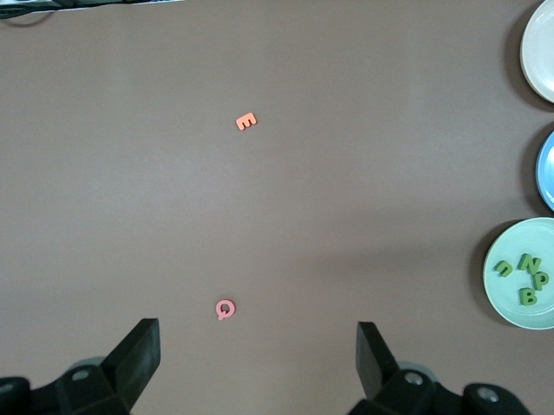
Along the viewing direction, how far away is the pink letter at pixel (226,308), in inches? ~24 in
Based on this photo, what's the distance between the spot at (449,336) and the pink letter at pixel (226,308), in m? ~0.41 m
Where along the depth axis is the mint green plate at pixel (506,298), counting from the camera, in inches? ~24 in
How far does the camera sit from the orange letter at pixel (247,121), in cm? ~58 cm
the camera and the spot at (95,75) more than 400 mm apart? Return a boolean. true
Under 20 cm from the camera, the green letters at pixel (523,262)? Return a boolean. false
